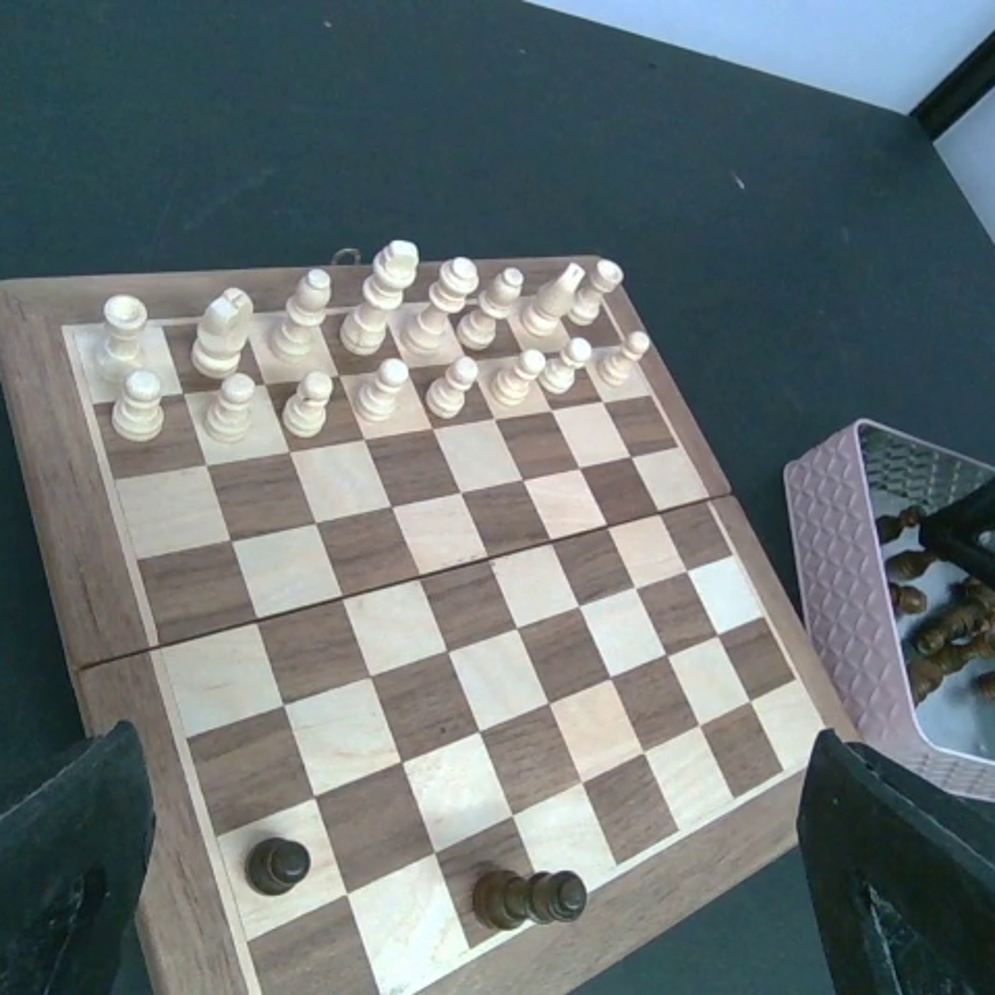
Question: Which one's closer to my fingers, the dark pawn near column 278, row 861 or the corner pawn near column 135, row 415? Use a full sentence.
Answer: The jaws are nearer to one of the dark pawn near column 278, row 861 and the corner pawn near column 135, row 415, namely the dark pawn.

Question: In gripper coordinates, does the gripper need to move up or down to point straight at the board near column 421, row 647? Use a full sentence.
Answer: In gripper coordinates, the vertical direction toward the board near column 421, row 647 is down.

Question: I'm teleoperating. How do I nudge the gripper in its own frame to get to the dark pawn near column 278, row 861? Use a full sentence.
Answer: In the end effector's own frame, reaching the dark pawn near column 278, row 861 takes a move of 5.3 centimetres left, 10.5 centimetres down and 7.8 centimetres forward.

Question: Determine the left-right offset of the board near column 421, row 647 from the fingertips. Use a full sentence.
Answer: The left-right offset of the board near column 421, row 647 with respect to the end effector is 2.1 centimetres left.

